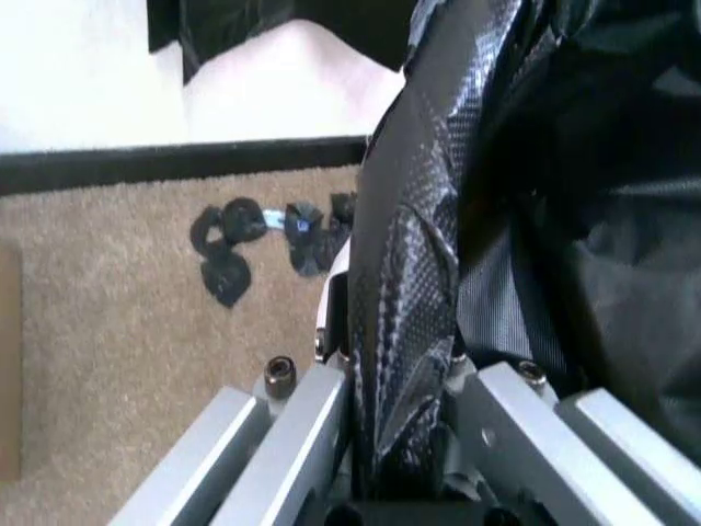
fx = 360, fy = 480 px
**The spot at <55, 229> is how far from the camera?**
44.6 cm.

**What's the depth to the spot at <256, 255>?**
53.8 cm.

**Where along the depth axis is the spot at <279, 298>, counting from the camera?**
52.8 cm.

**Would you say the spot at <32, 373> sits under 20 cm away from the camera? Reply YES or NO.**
NO.

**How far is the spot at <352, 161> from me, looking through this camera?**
66.5 cm.

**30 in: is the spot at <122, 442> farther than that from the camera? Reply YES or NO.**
NO.

